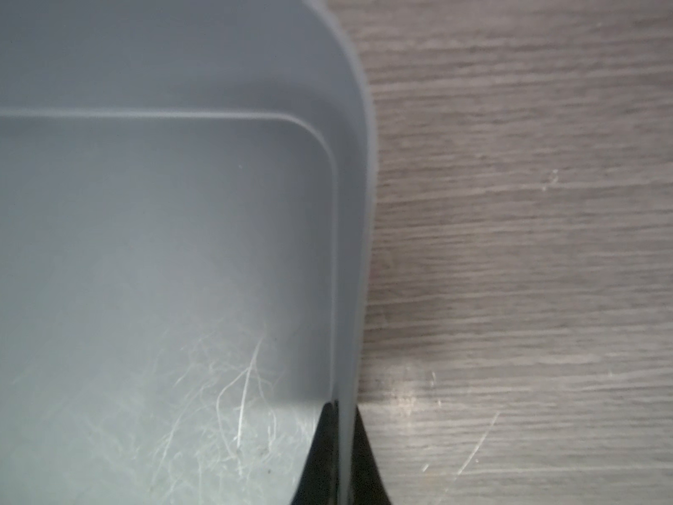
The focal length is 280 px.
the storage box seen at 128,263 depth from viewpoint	9 cm
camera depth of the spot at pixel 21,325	10 cm
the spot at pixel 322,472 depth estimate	7 cm
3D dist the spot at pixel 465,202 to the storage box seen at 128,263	11 cm
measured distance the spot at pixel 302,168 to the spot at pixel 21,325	11 cm
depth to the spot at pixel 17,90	8 cm
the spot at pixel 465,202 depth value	9 cm
